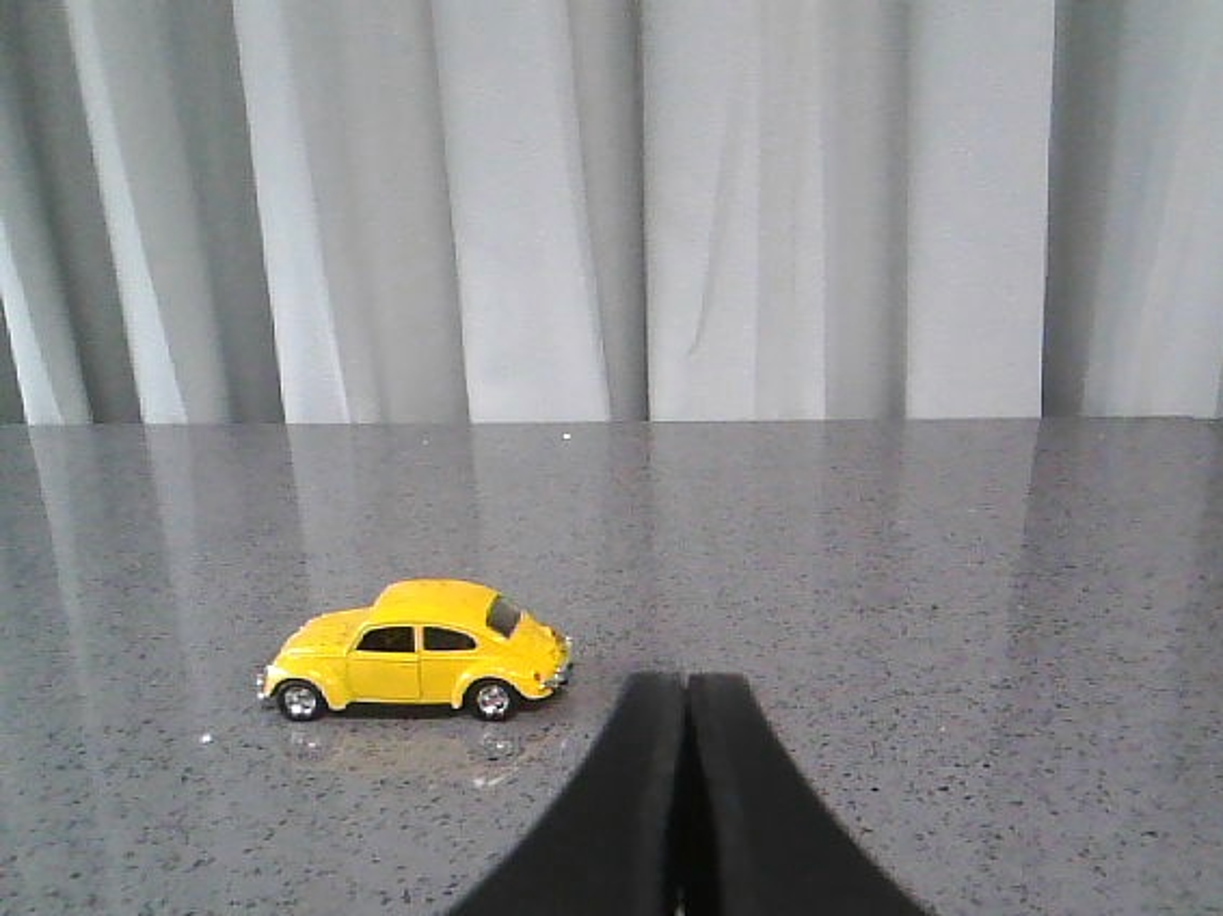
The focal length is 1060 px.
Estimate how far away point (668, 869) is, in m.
0.080
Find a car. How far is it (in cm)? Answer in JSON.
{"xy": [439, 642], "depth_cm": 38.0}
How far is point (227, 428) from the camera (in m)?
0.775
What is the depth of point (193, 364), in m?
0.767
